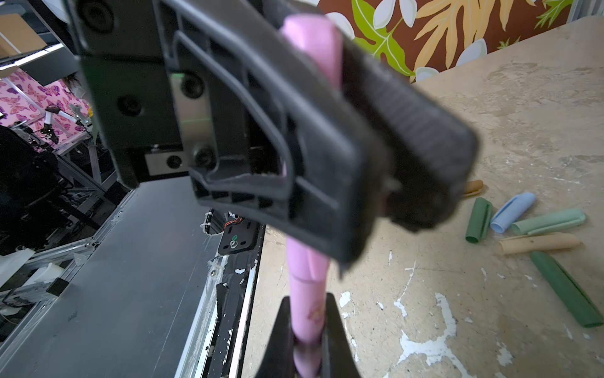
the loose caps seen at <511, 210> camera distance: 0.232 metres
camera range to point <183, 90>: 0.064 metres
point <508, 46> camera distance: 0.470 metres
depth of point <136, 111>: 0.073 metres
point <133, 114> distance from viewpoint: 0.073 metres
